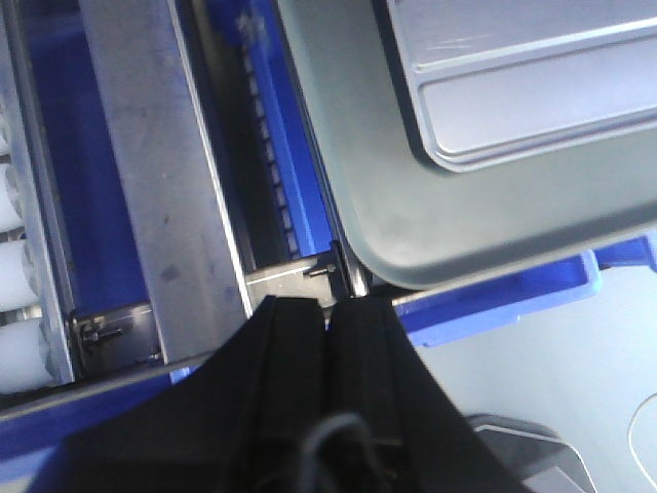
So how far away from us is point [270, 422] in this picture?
Depth: 0.074 metres.
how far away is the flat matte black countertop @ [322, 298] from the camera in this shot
The camera can't see the flat matte black countertop from here.
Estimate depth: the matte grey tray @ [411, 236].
0.219 metres, roughly.
